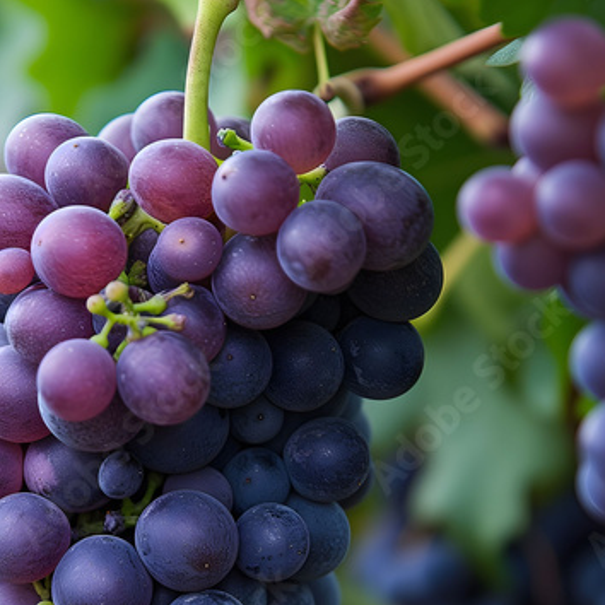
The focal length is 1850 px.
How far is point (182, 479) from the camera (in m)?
0.302
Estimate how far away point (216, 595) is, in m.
0.296
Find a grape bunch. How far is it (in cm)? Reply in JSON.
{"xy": [168, 563], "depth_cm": 29.1}
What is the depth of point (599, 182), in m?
0.282
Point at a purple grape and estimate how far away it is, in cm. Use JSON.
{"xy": [383, 211], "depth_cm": 28.8}
